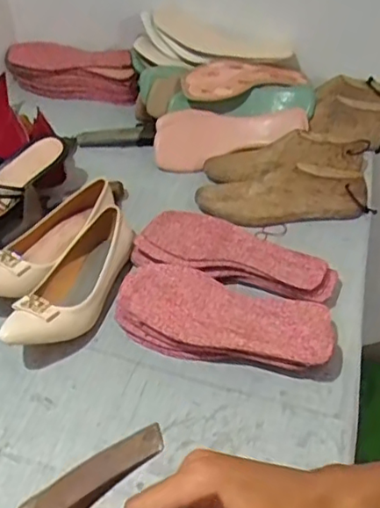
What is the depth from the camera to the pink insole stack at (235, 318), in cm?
72.3
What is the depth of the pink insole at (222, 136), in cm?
95.4
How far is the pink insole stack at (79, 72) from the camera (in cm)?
112.0
